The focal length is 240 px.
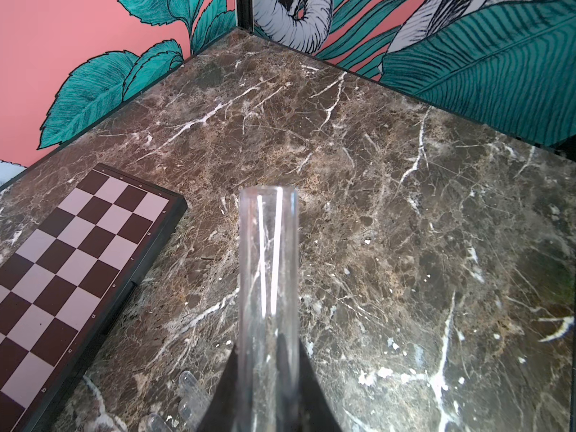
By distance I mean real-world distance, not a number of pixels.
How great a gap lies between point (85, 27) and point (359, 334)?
583 millimetres

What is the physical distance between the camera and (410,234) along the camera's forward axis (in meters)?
0.353

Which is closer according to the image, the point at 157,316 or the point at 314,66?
the point at 157,316

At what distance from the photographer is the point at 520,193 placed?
406 mm

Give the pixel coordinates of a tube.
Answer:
(269, 261)

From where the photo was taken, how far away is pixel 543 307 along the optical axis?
1.061 feet

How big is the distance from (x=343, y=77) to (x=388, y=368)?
1.605ft

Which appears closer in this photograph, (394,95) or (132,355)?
(132,355)

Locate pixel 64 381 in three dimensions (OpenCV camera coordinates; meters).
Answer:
(-0.210, 0.146, 0.210)

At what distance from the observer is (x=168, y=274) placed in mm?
289

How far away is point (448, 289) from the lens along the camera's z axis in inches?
12.65

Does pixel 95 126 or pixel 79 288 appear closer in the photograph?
pixel 79 288

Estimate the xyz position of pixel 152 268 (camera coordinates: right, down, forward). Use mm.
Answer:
(-172, 62, 290)

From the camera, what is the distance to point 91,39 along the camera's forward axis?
1.201 feet

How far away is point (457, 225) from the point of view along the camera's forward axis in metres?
0.367

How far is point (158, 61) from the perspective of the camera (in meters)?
0.486

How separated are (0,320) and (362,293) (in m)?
0.393

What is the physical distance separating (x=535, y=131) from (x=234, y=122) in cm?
58.0
